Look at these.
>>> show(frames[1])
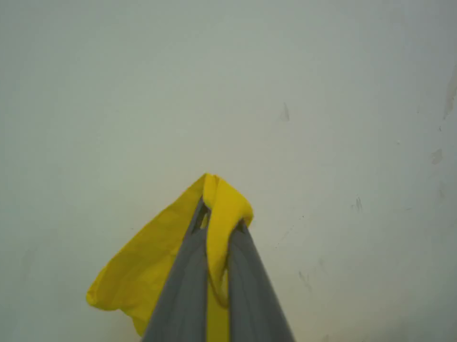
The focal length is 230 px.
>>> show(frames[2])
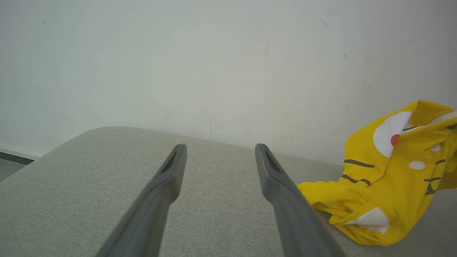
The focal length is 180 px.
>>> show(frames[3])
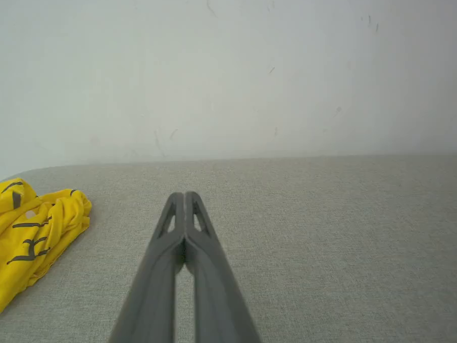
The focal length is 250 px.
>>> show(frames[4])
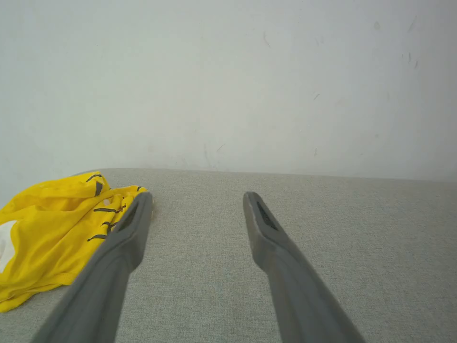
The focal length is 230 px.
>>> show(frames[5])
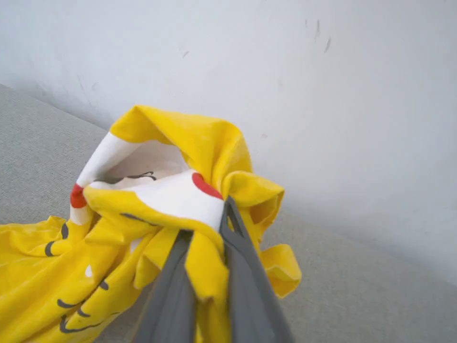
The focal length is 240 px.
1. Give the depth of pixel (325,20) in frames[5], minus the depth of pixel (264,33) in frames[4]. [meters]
-0.203 meters
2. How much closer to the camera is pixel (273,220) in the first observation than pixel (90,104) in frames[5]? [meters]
0.286 meters
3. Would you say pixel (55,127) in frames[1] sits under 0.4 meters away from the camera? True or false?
true
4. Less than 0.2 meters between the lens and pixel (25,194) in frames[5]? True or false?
false
